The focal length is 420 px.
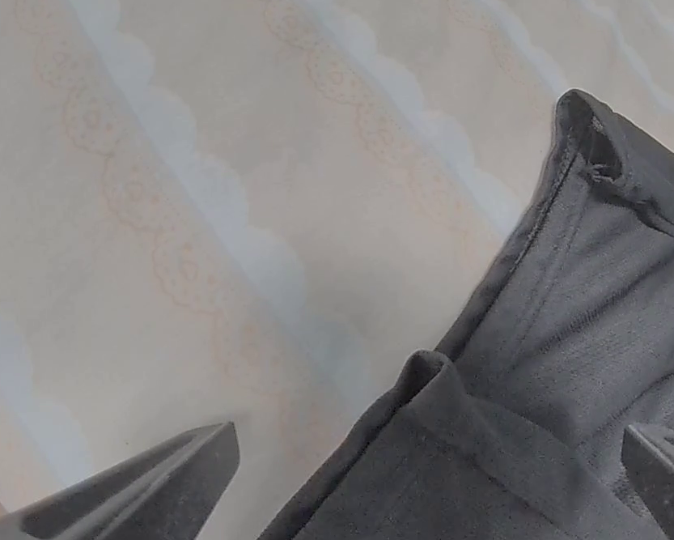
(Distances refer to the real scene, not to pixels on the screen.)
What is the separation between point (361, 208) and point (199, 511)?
0.095m

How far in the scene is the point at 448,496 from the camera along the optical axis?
0.116 m

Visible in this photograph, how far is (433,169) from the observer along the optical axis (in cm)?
14.3

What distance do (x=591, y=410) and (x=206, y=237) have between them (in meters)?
0.140

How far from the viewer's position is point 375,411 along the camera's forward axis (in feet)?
0.399

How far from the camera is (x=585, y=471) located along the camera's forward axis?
12.2cm

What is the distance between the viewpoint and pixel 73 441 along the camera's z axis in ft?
0.352

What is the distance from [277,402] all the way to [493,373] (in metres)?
0.066

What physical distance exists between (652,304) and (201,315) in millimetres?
167

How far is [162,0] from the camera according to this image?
13.7 centimetres

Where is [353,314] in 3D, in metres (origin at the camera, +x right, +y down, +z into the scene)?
(0.005, 0.013, 0.127)

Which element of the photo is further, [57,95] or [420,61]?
[420,61]

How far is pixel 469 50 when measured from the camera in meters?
0.159

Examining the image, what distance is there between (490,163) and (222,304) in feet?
0.349

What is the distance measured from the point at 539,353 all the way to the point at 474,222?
0.167 feet

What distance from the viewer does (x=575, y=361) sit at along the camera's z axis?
0.131 meters

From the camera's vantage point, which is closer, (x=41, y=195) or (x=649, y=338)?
(x=41, y=195)

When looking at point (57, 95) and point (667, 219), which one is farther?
point (667, 219)

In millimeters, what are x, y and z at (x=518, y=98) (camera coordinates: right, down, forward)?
(75, -73, 159)

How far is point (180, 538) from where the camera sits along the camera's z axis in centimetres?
8.0

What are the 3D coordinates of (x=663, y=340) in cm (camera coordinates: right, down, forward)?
(13.1, 3.2, 13.9)
